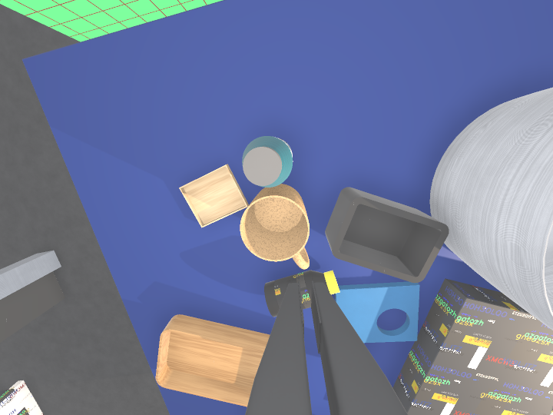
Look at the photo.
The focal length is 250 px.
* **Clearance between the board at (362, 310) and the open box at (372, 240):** 37 mm
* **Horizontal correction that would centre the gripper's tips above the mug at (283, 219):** 30 mm
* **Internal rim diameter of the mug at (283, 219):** 69 mm
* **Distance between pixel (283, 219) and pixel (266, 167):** 156 mm
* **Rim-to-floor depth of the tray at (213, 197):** 8 mm
